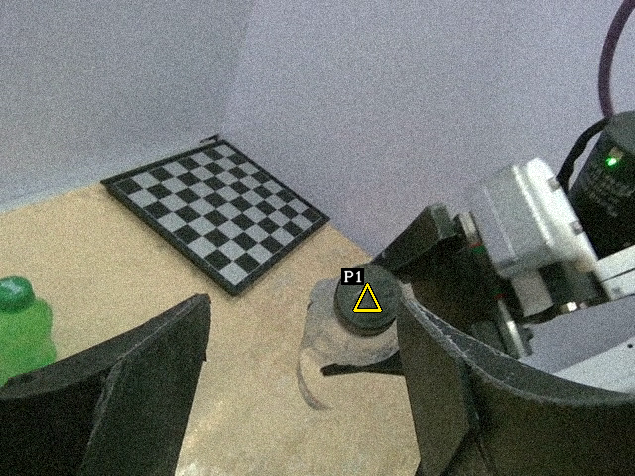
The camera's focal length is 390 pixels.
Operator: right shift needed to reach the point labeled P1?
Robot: Yes.
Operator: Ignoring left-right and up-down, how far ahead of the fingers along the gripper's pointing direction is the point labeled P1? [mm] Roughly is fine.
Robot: 12 mm more.
